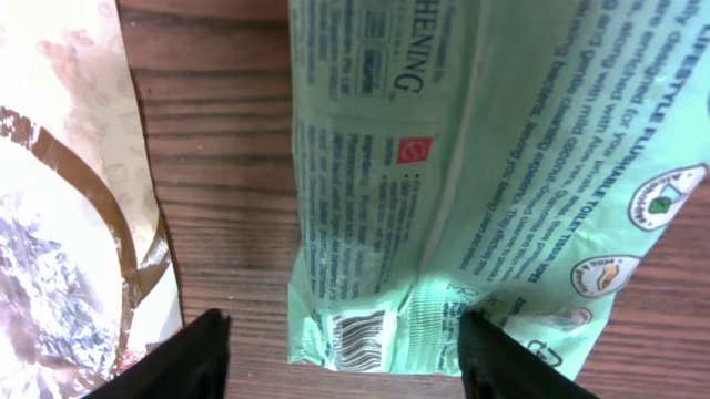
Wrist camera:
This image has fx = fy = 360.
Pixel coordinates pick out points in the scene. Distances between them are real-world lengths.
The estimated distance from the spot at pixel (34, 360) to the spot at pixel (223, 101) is 4 inches.
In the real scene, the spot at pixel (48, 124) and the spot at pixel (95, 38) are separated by 1 inch, point to point.
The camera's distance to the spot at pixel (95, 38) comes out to 3 inches.
